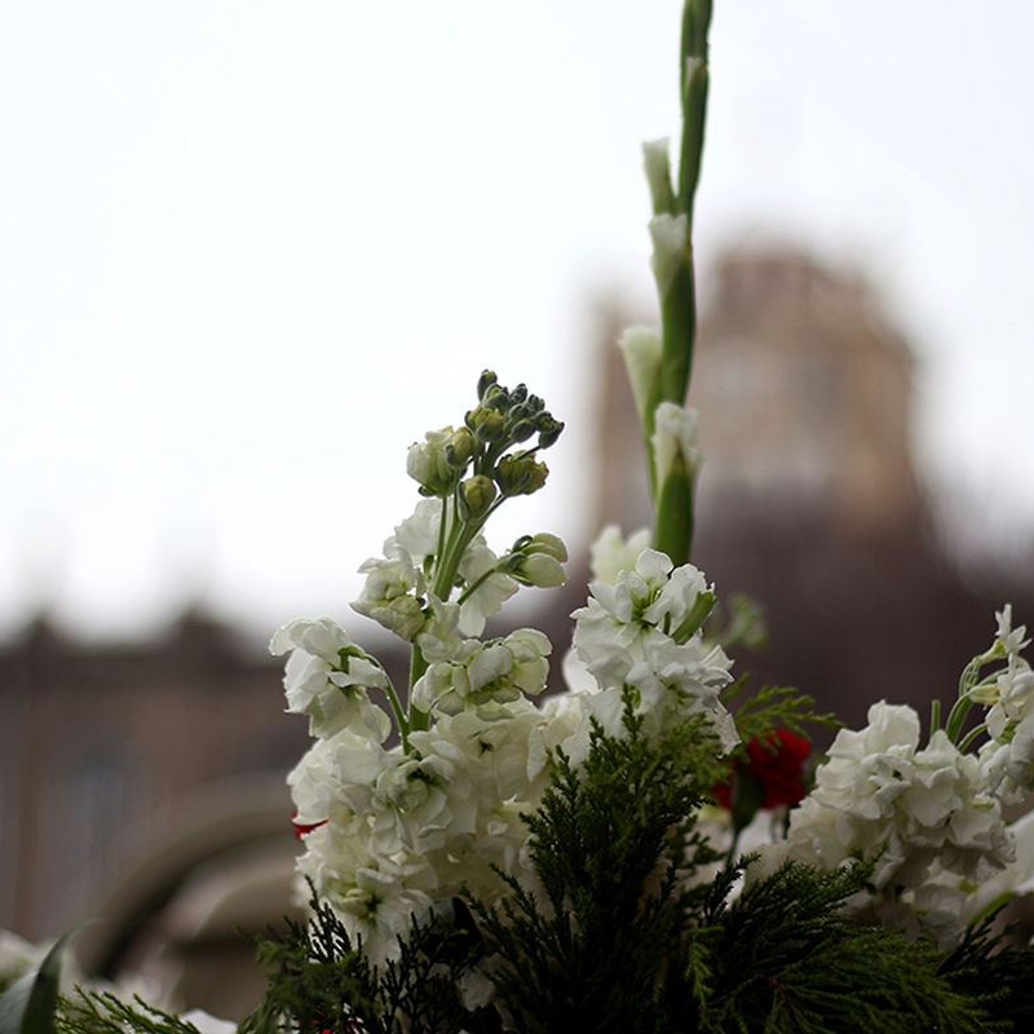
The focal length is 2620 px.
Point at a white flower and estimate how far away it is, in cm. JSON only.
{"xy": [900, 805], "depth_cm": 107.6}
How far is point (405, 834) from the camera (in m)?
1.04
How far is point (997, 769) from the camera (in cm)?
107.0
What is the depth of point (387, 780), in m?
1.03
